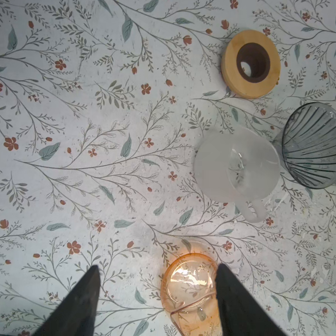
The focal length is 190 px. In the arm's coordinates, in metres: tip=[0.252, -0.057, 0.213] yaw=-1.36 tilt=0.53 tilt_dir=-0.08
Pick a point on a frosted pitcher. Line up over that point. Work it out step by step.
Frosted pitcher: at (237, 168)
Spot straight below the gripper: (133, 209)
Gap right in the image ≈ 0.177 m
Gap up in the image ≈ 0.059 m
Image right, in the arm's axes = (cos(yaw), sin(yaw)) = (cos(-1.36), sin(-1.36)) = (0.209, -0.978)
Image up, in the arm's axes = (-sin(yaw), cos(yaw)) = (0.978, 0.209)
Move = gap right * image right + gap up * image up = 0.177 * (0.209, -0.978) + 0.059 * (0.978, 0.209) = (0.095, -0.161) m
New position = tip + move = (0.252, -0.057) + (0.095, -0.161) = (0.347, -0.218) m
Length of the move = sqrt(0.095^2 + (-0.161)^2) = 0.187 m
Lined up before the move (within 0.02 m)? 0.187 >= 0.02, so no
